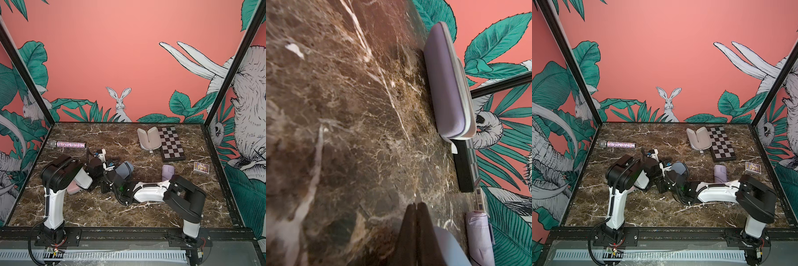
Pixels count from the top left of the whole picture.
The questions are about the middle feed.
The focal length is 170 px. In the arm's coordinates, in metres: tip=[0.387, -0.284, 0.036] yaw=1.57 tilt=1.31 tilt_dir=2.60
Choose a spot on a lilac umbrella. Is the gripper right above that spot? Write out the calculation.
Lilac umbrella: at (480, 239)
Where the gripper would land: (366, 211)
Error right in the image ≈ 0.271 m
Error up in the image ≈ -0.039 m
Image right, in the arm's axes = (cos(yaw), sin(yaw)) = (cos(1.57), sin(1.57)) = (0.001, 1.000)
Image up, in the arm's axes = (-sin(yaw), cos(yaw)) = (-1.000, 0.001)
Move = error right × image right + error up × image up = 0.271 × (0.001, 1.000) + (-0.039) × (-1.000, 0.001) = (0.039, 0.271) m
New position = tip + move = (0.387, -0.284) + (0.039, 0.271) = (0.426, -0.013) m
Length of the move = √(0.039² + 0.271²) = 0.274 m
Lined up (within 0.02 m)? 0.274 ≥ 0.02, so no
